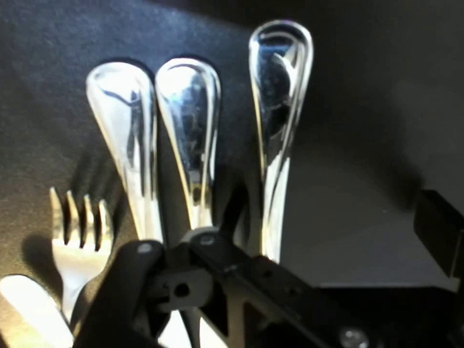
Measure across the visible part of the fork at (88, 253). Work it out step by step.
True span ~ 2.5 cm
Edge pixels: (53, 255), (109, 253)
Span in the image = sqrt((109 - 53)**2 + (255 - 253)**2) = 56 px
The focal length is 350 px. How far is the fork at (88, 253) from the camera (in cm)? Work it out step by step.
Depth = focal length * true span / span in the image = 350 * 2.5 / 56 = 15.6 cm
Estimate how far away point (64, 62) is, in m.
0.124
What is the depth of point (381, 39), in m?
0.130
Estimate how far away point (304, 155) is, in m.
0.150
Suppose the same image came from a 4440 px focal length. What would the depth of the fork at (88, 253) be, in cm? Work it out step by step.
Depth = focal length * true span / span in the image = 4440 * 2.5 / 56 = 198.2 cm
